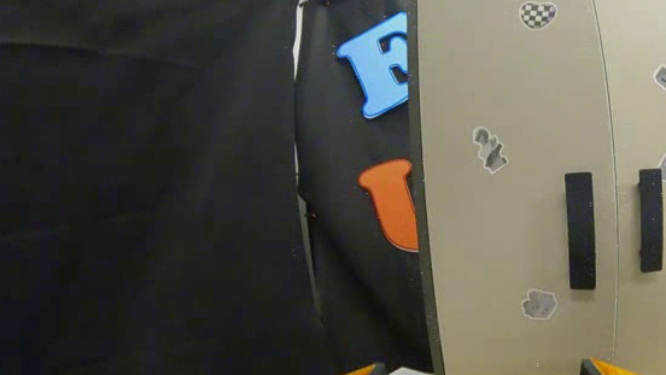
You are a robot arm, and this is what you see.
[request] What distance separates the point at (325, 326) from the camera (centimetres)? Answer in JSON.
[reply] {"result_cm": 115.3}
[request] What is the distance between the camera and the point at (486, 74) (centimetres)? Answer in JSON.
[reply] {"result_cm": 39.5}
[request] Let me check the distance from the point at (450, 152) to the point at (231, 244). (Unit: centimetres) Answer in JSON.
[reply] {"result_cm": 67.5}
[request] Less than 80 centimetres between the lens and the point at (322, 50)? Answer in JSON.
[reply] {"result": false}
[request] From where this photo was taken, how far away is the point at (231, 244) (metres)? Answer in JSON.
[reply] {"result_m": 0.941}
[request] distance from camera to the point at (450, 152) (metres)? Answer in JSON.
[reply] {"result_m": 0.437}
